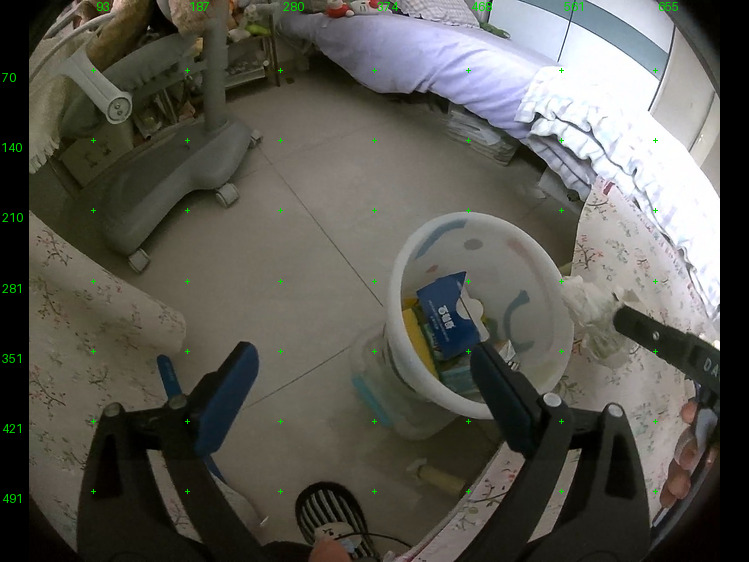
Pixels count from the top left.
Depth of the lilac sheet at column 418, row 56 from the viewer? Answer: 58.9 centimeters
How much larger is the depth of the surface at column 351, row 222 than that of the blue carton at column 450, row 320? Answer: 33.7 centimeters
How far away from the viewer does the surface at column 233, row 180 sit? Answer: 69.2 centimeters
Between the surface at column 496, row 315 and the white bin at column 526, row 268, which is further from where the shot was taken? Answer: The surface at column 496, row 315
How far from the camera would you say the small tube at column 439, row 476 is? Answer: 32.6 centimeters
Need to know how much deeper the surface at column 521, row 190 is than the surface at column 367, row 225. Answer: 12.1 centimeters
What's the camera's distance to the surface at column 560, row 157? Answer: 41.7 centimeters
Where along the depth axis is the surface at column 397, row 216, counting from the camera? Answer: 64.3 centimeters
